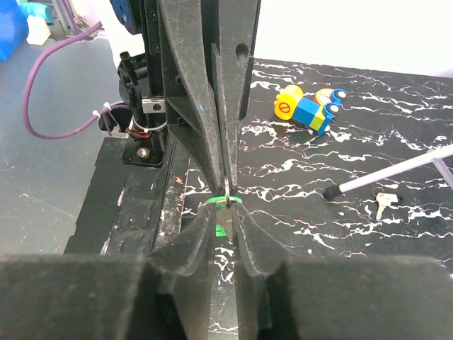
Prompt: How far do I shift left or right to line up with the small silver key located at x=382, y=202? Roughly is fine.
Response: right: 10 inches

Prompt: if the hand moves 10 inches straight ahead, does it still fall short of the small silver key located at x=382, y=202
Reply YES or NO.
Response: NO

